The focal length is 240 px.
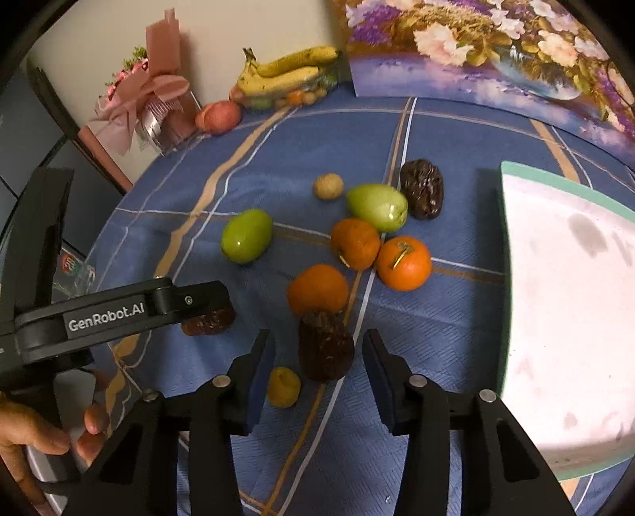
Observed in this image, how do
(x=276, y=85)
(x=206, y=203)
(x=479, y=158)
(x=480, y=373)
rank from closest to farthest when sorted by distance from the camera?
(x=480, y=373) < (x=479, y=158) < (x=206, y=203) < (x=276, y=85)

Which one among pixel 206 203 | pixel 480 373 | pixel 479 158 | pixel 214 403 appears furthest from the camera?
pixel 206 203

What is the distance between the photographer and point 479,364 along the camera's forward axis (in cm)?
11.7

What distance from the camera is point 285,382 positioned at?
0.443ft

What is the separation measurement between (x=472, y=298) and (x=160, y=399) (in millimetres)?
176

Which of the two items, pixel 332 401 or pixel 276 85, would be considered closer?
pixel 332 401

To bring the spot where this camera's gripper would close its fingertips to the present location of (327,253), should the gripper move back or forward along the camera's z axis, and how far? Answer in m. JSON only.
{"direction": "forward", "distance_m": 0.059}

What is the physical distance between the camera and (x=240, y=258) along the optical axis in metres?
0.191

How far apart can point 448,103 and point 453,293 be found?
30.2 cm

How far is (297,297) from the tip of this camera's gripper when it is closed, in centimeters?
3.0

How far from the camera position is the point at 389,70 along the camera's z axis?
0.867 feet

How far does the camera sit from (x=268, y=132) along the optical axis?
0.324 metres

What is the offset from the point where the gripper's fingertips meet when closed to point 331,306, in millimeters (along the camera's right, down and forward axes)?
(8, -17, 12)

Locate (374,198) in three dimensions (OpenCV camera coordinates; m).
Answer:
(0.041, -0.051, 0.161)

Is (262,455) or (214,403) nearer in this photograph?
(214,403)

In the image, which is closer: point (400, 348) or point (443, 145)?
point (400, 348)

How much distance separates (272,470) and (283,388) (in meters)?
0.063

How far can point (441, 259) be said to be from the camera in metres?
0.157

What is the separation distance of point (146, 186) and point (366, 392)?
1.849 feet

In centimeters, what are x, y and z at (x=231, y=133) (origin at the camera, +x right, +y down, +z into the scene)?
(-16.0, -26.1, 38.5)

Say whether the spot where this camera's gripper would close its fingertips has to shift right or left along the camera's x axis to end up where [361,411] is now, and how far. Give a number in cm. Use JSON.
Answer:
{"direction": "right", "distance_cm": 2.6}

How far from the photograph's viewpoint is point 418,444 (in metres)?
0.048

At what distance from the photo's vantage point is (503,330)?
11.1 centimetres

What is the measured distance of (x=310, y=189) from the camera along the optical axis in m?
0.229

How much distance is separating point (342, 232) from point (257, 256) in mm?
78

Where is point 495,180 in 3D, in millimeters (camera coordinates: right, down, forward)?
(167, -86, 170)

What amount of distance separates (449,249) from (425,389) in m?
0.123
